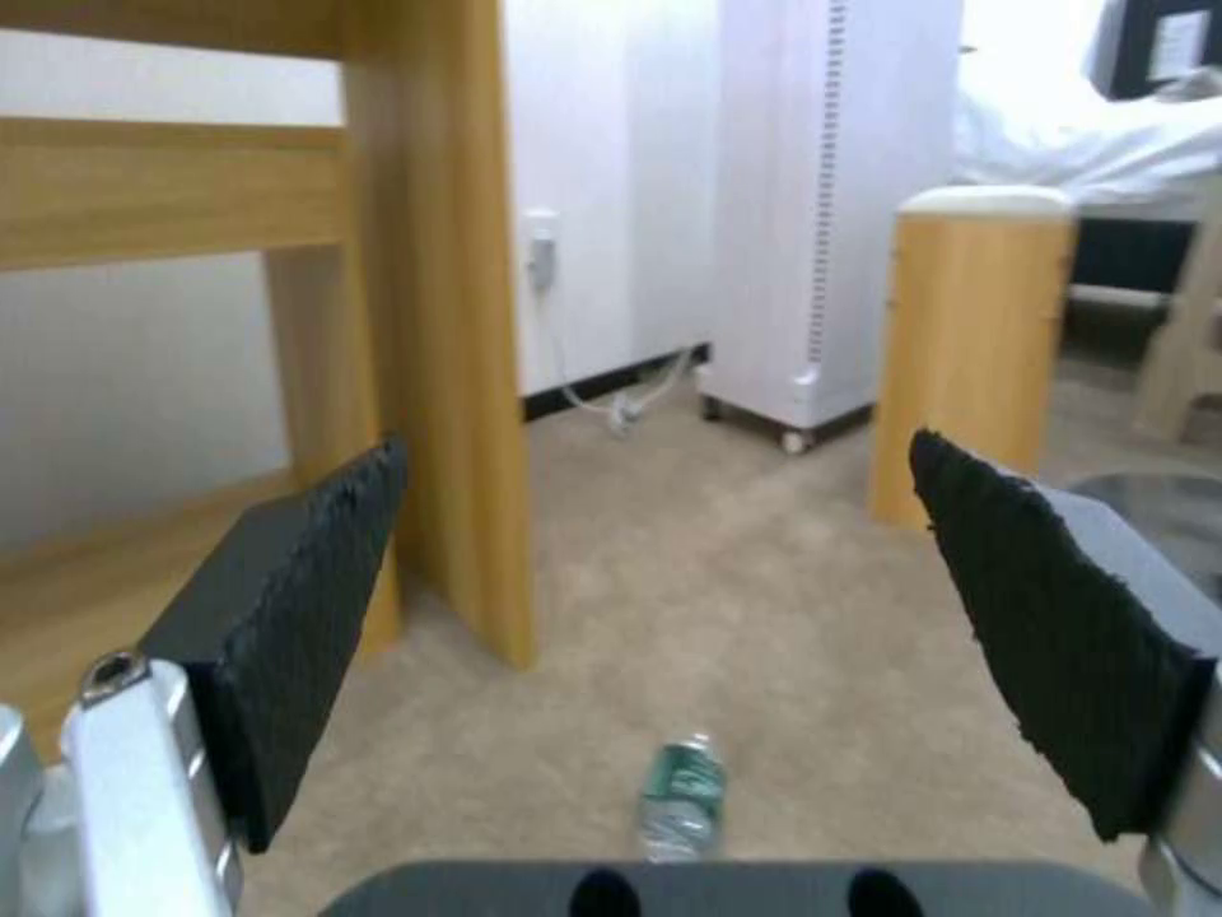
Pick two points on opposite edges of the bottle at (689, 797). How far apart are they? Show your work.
Actual span ≈ 7.4 cm
Edge pixels: (642, 797), (723, 797)
Span in pixels = 723 - 642 = 81 px
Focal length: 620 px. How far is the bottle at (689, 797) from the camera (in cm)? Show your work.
Depth = focal length · actual span / span in pixels = 620 · 7.4 / 81 = 56.6 cm
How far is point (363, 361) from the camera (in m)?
0.725
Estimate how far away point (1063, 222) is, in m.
0.835
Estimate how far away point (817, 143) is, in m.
1.140
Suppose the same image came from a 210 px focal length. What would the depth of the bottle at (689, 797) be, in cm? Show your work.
Depth = focal length · actual span / span in pixels = 210 · 7.4 / 81 = 19.2 cm
